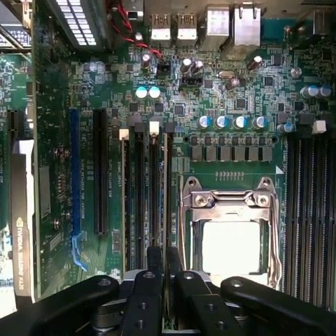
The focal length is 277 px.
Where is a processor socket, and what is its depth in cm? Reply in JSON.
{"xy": [233, 235], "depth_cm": 20.1}
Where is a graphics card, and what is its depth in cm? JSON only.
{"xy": [23, 224], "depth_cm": 13.5}
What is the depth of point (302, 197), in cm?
20.5
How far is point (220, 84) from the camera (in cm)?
20.3
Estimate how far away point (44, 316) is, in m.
0.08
